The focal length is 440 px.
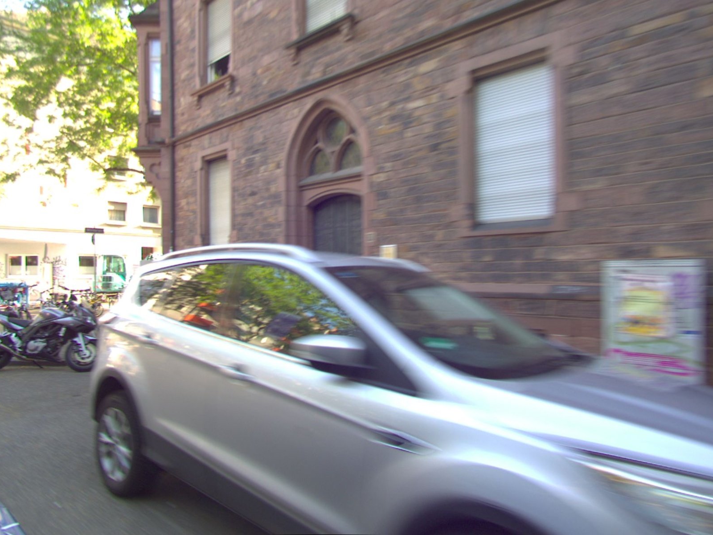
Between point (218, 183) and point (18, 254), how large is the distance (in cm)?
2120

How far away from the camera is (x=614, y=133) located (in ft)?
16.8

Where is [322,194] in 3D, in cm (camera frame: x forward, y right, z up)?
(817, -63, 131)

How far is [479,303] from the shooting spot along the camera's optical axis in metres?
2.92

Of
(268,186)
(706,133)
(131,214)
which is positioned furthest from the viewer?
(131,214)

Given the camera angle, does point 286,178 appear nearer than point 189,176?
Yes

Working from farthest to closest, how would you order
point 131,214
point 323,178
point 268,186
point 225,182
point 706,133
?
point 131,214, point 225,182, point 268,186, point 323,178, point 706,133

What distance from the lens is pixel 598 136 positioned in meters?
5.22

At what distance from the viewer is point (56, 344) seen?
7089 mm

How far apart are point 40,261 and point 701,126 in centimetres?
2869

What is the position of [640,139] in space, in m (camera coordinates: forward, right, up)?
(4.97, 3.02, 1.33)

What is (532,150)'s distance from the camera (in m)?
5.85

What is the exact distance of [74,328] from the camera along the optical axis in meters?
7.01

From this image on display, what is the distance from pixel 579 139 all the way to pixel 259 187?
5.69 metres

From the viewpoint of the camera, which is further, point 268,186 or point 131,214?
point 131,214

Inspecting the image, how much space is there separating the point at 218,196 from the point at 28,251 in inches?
816

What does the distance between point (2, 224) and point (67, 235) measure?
299cm

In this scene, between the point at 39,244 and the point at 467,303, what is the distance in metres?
28.2

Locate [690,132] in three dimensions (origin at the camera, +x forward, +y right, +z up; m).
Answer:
(4.71, 3.35, 1.32)

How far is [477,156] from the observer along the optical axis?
622cm

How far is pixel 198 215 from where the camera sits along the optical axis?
397 inches

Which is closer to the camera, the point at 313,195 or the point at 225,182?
the point at 313,195

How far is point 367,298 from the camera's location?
3478 mm
